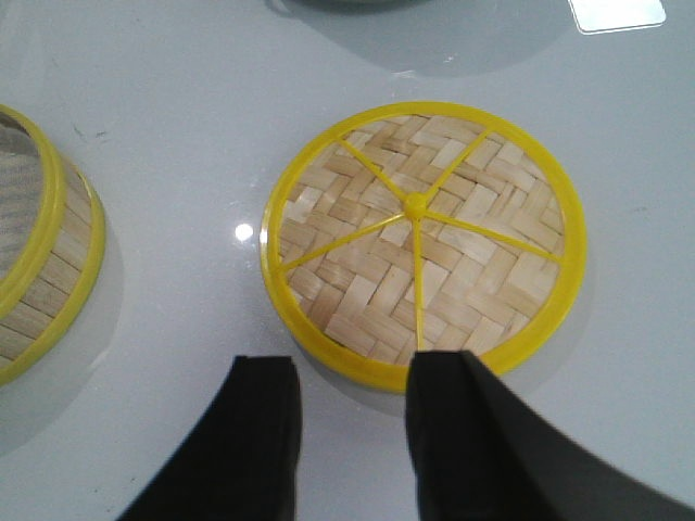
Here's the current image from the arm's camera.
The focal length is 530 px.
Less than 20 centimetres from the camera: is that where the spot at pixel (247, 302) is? no
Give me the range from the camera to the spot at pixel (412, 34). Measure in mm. 473 millimetres
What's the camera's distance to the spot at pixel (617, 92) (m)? 0.42 metres
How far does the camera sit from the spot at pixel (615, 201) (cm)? 38 centimetres
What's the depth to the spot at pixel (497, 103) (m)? 0.43 metres
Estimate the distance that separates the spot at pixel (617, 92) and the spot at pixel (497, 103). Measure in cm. 9 centimetres
